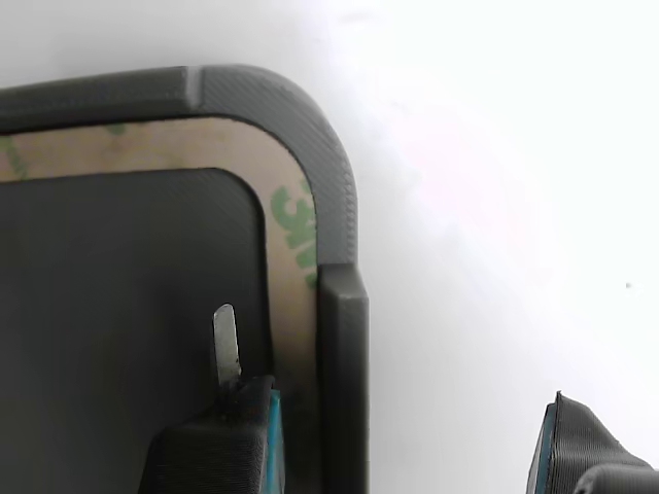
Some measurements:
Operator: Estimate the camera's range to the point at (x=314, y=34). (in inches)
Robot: 7.5 inches.
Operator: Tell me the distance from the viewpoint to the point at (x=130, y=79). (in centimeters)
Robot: 12.6 centimeters.
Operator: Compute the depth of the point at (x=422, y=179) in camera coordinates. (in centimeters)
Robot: 20.5 centimeters.
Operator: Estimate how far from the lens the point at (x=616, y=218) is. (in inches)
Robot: 8.4 inches.
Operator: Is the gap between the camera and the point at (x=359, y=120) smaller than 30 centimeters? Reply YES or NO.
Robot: YES.
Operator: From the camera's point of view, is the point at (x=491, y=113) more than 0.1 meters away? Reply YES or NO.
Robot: YES.
